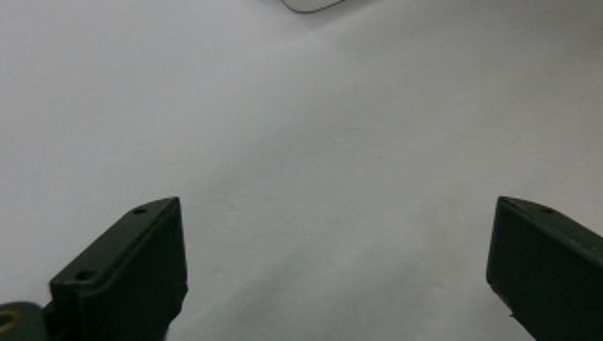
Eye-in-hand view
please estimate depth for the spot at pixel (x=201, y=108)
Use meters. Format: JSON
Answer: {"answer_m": 0.172}
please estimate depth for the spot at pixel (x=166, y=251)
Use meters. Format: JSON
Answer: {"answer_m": 0.084}
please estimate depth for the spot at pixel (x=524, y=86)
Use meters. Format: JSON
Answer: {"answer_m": 0.162}
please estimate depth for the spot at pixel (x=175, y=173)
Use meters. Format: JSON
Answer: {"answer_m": 0.155}
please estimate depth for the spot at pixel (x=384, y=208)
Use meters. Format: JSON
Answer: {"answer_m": 0.139}
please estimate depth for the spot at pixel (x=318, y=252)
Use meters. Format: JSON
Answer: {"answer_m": 0.133}
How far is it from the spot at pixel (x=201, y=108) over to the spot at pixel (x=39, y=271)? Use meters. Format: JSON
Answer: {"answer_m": 0.085}
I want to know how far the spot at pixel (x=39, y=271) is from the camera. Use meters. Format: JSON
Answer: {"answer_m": 0.138}
